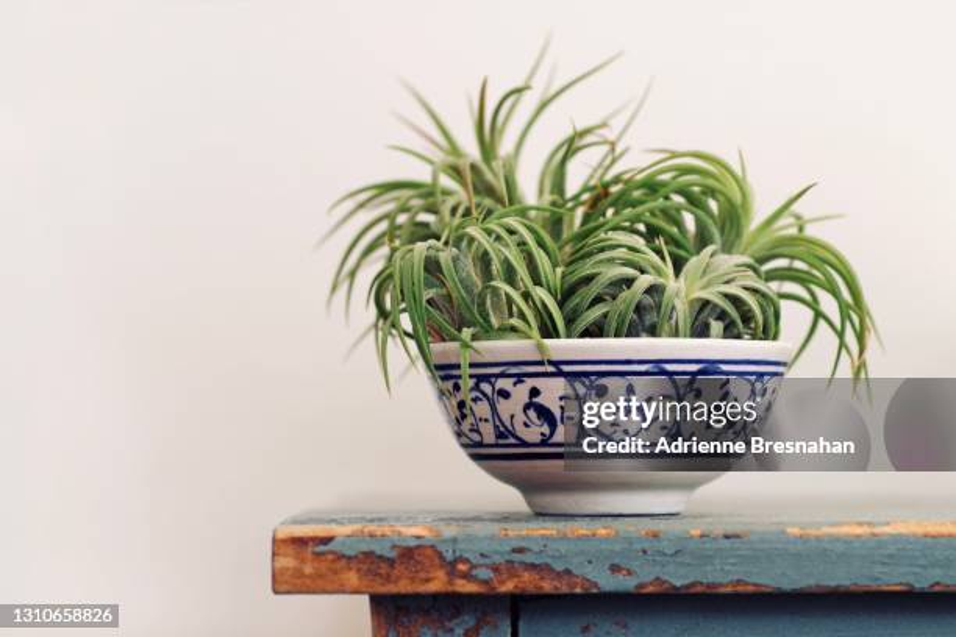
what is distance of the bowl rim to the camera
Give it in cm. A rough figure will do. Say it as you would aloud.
Sixty-six centimetres.

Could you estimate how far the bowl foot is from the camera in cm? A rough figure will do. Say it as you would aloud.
Sixty-eight centimetres.

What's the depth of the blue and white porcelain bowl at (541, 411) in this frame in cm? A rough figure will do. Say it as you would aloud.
Sixty-seven centimetres.

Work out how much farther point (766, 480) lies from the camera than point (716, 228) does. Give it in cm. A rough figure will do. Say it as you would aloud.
Eighteen centimetres.

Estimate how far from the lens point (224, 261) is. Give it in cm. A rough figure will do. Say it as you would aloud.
Ninety-three centimetres.

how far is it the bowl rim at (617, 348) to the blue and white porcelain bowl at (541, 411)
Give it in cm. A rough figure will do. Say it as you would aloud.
Three centimetres.

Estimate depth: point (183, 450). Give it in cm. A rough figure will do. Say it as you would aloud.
Ninety-two centimetres.

